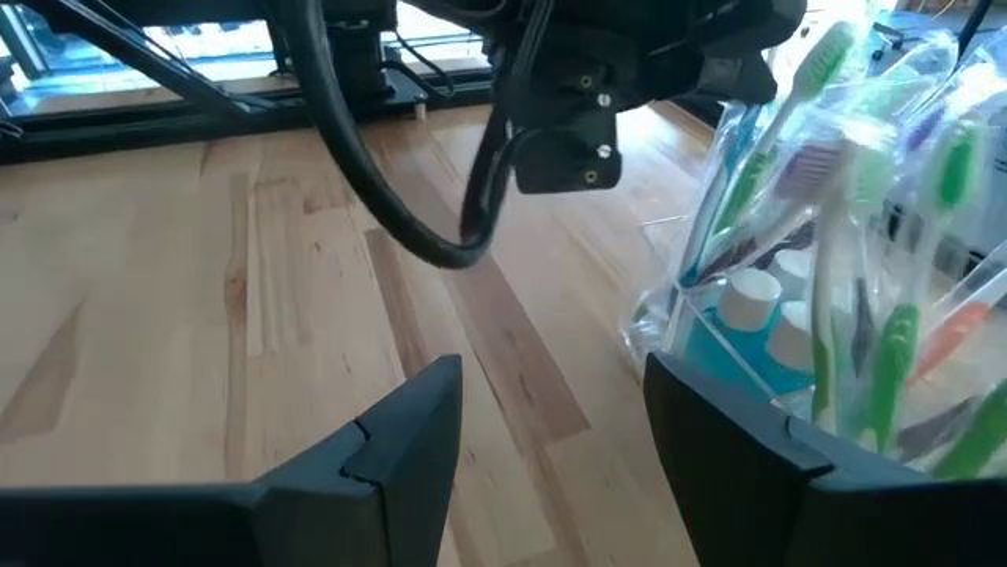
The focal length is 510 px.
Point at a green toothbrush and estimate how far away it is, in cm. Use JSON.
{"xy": [892, 361], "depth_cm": 18.2}
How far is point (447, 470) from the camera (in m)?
0.089
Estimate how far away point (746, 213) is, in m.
0.226
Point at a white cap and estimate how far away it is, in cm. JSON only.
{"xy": [749, 298], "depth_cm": 22.3}
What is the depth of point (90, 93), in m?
0.552
